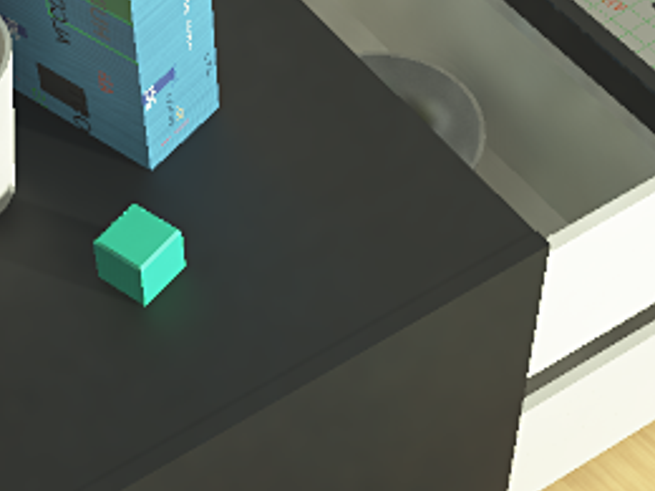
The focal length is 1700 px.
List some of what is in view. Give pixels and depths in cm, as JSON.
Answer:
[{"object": "block", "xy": [139, 255], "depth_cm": 78.0}]

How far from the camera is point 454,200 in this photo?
83.8cm

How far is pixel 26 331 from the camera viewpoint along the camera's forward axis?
2.588 ft

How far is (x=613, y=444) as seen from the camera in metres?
1.103

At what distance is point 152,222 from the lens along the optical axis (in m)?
0.792
